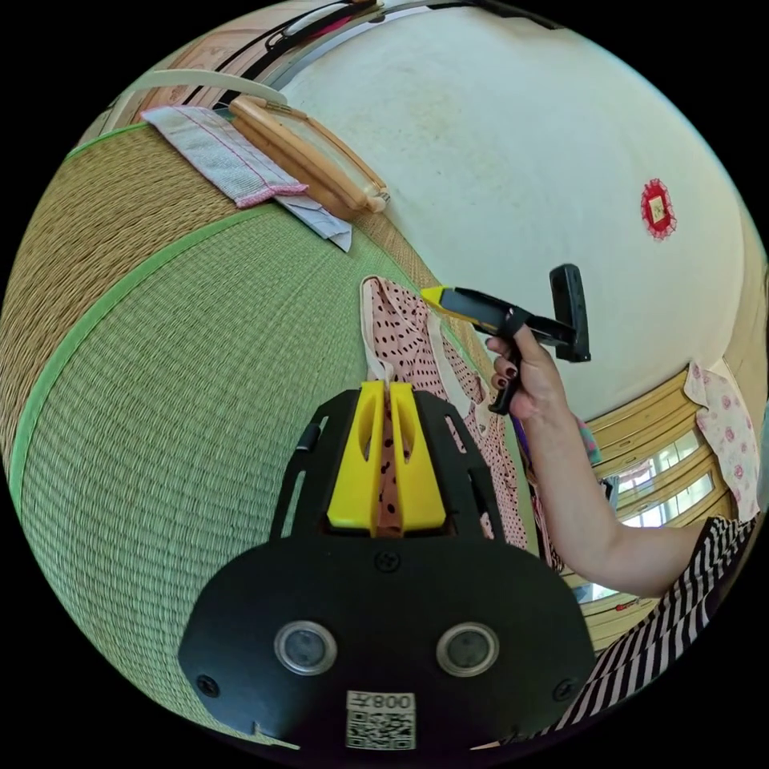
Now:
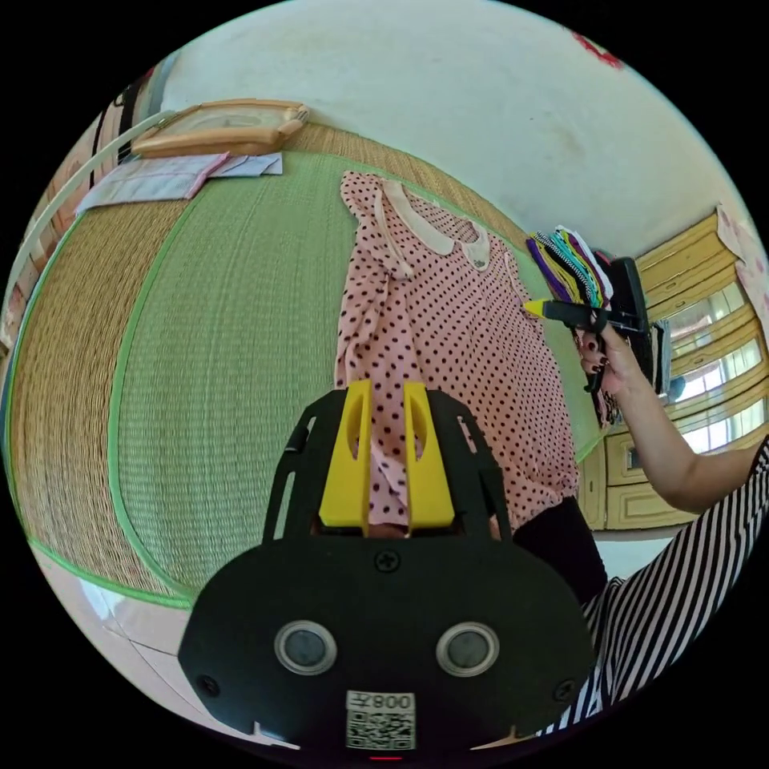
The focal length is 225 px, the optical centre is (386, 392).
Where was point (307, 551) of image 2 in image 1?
on the gripper
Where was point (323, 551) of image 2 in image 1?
on the gripper
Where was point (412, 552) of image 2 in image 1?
on the gripper
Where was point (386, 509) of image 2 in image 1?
hidden
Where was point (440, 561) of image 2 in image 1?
on the gripper
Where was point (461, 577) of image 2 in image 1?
on the gripper
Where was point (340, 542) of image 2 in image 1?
on the gripper
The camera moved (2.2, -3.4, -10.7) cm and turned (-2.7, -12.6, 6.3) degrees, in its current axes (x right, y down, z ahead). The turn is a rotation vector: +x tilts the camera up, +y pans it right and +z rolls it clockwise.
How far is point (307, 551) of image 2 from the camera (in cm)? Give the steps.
In image 1: it moves with the camera, so can't triangulate
Depth ≈ 4.8 cm
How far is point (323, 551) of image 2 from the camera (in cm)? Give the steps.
In image 1: it moves with the camera, so can't triangulate
Depth ≈ 4.9 cm
